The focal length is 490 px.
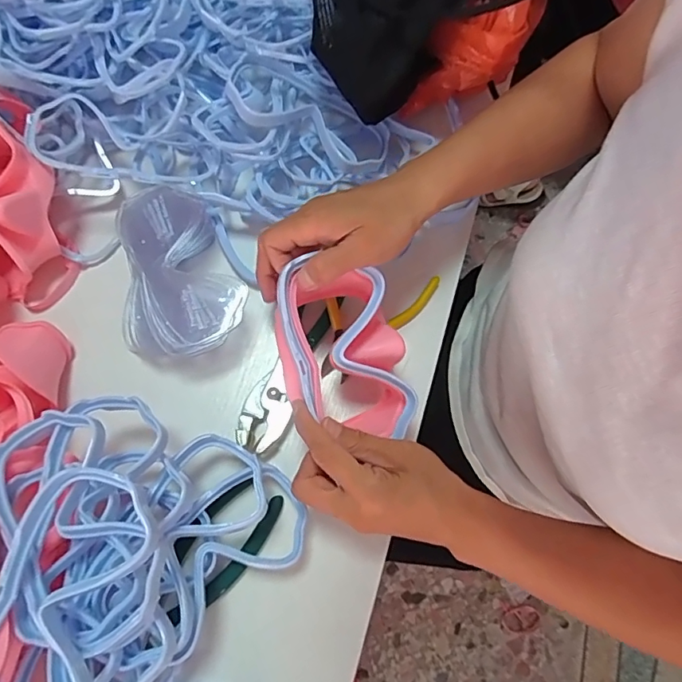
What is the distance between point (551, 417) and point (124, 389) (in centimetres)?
34.0

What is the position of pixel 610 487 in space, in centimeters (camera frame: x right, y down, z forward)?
(15.1, 8.2, 27.6)

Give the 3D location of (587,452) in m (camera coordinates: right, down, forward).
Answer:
(0.143, 0.065, 0.286)

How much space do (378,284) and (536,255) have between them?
107 mm

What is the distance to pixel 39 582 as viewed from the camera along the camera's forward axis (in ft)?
0.947

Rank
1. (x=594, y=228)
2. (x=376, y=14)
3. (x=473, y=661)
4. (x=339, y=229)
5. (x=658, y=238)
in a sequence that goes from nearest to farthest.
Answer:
(x=658, y=238), (x=594, y=228), (x=339, y=229), (x=376, y=14), (x=473, y=661)

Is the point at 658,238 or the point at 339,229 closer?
the point at 658,238

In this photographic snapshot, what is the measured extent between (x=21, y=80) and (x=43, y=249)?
139 mm

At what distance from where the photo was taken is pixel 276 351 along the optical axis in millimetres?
425

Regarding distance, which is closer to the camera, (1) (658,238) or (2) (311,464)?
(1) (658,238)

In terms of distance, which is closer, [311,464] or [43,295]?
[311,464]

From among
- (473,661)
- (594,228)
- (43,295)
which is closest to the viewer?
(594,228)

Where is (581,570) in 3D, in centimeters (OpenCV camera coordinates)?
(14.9, 14.3, 30.7)

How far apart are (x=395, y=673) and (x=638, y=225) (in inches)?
43.31

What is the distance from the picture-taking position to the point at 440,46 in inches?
16.52

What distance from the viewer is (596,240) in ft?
0.855

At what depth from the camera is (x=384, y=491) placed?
30.8cm

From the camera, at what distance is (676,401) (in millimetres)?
231

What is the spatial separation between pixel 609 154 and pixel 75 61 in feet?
1.484

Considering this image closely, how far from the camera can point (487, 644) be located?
3.466 feet

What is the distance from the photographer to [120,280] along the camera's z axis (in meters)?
0.451

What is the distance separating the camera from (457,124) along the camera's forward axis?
47.9cm

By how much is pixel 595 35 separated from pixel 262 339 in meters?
0.350
